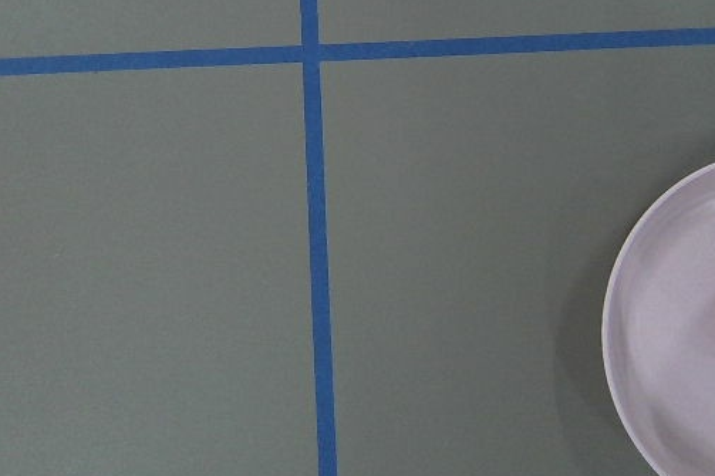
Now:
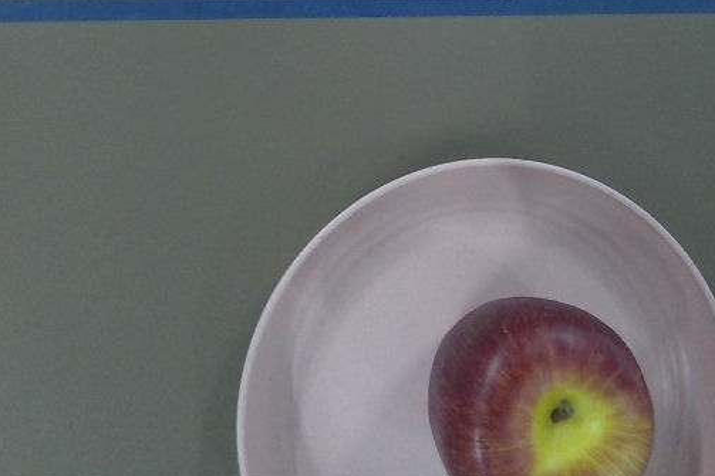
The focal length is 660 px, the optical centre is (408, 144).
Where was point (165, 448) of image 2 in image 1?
[528, 367]
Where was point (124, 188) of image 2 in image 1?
[488, 176]
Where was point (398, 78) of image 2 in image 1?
[681, 92]
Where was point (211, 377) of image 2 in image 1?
[557, 315]
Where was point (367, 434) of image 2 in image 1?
[676, 356]
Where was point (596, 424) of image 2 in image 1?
out of view
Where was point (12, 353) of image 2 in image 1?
[416, 297]
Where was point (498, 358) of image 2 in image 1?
out of view
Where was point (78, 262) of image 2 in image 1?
[459, 230]
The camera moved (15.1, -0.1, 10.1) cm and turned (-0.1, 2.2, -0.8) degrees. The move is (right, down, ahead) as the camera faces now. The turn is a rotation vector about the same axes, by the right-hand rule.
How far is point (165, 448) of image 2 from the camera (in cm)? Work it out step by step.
In image 1: (528, 367)
Lens distortion: small
With the camera's turn undone = (528, 367) rotated by (0.1, -2.2, 0.8) degrees = (499, 366)
Disparity in x = 499 - 165 = 334 px
Pixels from centre = 499 - 408 = 91 px
Depth = (focal length * move right - pixels from centre * move ahead) / disparity = (660 * 15.1 - 91 * 10.1) / 334 = (9966 - 919.1) / 334 = 9046.9 / 334 = 27.1 cm
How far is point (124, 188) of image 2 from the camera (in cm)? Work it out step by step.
In image 1: (488, 176)
Lens distortion: small
With the camera's turn undone = (488, 176) rotated by (0.1, -2.2, 0.8) degrees = (462, 176)
Disparity in x = 462 - 124 = 338 px
Pixels from centre = 462 - 408 = 54 px
Depth = (focal length * move right - pixels from centre * move ahead) / disparity = (660 * 15.1 - 54 * 10.1) / 338 = (9966 - 545.4) / 338 = 9420.6 / 338 = 27.9 cm
